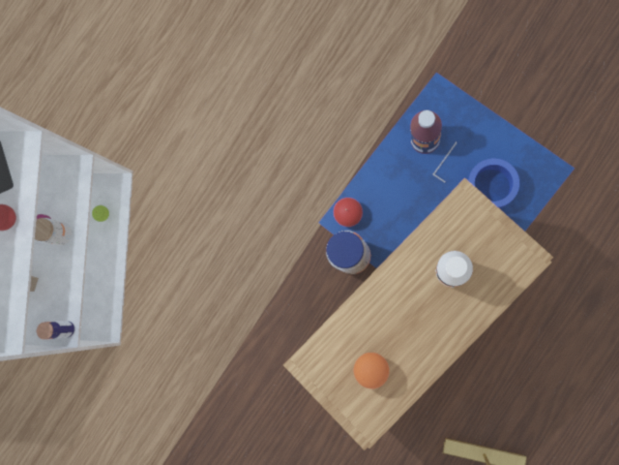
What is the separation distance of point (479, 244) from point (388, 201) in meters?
0.35

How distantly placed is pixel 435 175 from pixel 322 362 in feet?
1.66

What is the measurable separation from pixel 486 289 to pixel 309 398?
19.51 inches

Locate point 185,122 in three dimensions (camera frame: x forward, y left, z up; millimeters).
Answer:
(2352, 468, 414)

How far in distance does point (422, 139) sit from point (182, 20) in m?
1.52

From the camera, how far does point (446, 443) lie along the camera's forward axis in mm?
1246

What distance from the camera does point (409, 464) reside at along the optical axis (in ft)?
4.15

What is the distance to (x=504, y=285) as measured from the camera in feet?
3.28

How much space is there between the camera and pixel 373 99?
2241mm

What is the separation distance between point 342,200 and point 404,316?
0.36 meters

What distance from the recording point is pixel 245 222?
2.27 meters

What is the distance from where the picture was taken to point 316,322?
1.33 meters

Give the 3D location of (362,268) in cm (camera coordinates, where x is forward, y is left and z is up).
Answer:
(127.8, -10.9, -7.5)

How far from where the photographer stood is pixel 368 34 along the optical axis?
227.3cm

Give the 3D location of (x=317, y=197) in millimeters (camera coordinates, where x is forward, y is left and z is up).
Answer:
(2233, -30, 127)

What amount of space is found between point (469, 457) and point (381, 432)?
0.33 metres

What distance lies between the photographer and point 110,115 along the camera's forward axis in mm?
2407

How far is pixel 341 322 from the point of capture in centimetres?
103.6
